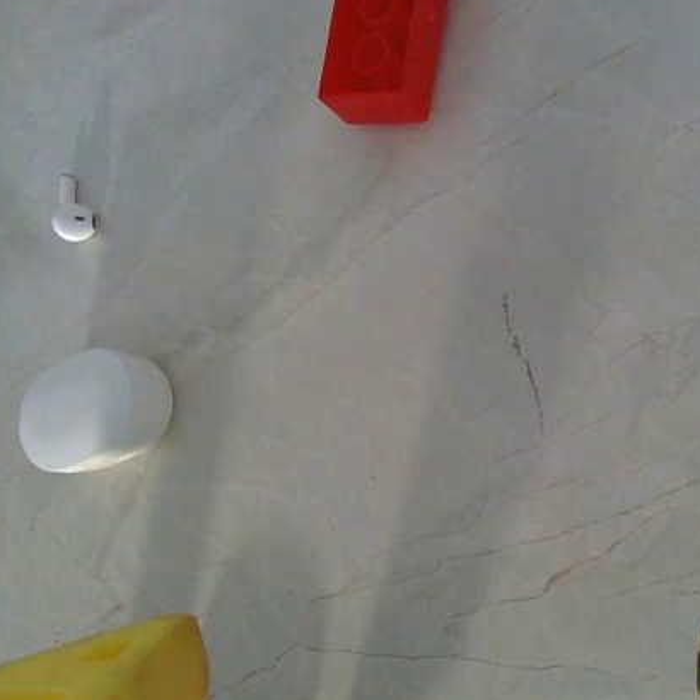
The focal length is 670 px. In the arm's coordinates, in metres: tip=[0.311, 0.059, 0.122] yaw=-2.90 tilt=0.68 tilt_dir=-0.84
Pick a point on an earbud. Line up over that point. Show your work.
Earbud: pixel (72, 209)
Where the gripper would land: (586, 562)
Gap right in the picture ≈ -0.205 m
Gap up in the picture ≈ 0.138 m
Picture right, in the arm's axes = (cos(yaw), sin(yaw)) = (cos(-2.90), sin(-2.90)) = (-0.971, -0.239)
Picture up, in the arm's axes = (-sin(yaw), cos(yaw)) = (0.239, -0.971)
Move = gap right × picture right + gap up × picture up = -0.205 × (-0.971, -0.239) + 0.138 × (0.239, -0.971) = (0.232, -0.085) m
Target = tip + move = (0.311, 0.059) + (0.232, -0.085) = (0.543, -0.026) m
Length of the move = √(0.232² + (-0.085)²) = 0.247 m
Lined up already (within 0.02 m)? 0.247 ≥ 0.02, so no
